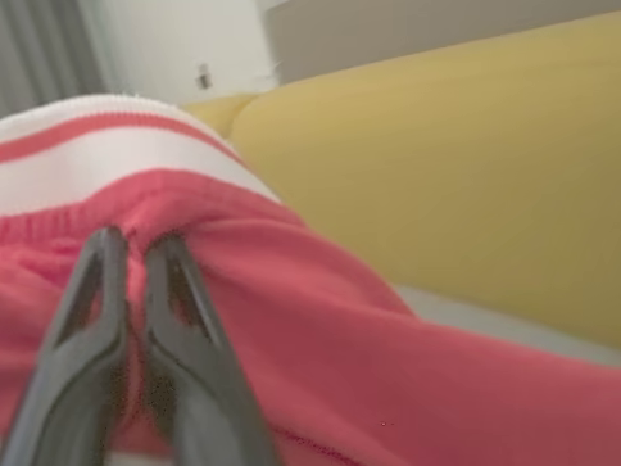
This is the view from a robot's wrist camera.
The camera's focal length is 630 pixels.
the spot at (x=125, y=50) camera depth = 302.3 cm
the spot at (x=458, y=258)–the spot at (x=601, y=303) distance = 22.2 cm
viewer distance to the spot at (x=601, y=303) = 86.3 cm
real distance the spot at (x=547, y=244) to the spot at (x=250, y=50) = 133.7 cm
nearer the camera, the spot at (x=547, y=244) or the spot at (x=250, y=50) = the spot at (x=547, y=244)
camera depth of the spot at (x=365, y=188) = 119.7 cm
camera-nearest of the spot at (x=85, y=85) and the spot at (x=458, y=258) = the spot at (x=458, y=258)
3D dist the spot at (x=85, y=85) to the spot at (x=365, y=188) = 270.7 cm
